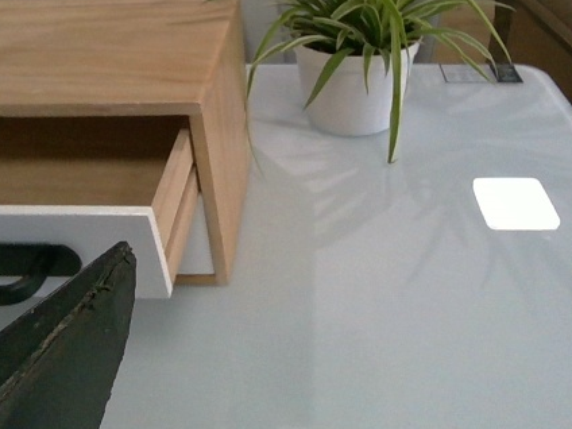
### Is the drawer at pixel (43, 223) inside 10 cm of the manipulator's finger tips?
no

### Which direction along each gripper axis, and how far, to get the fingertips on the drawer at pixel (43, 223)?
17.5 cm to the left, 13.8 cm down and 18.7 cm forward

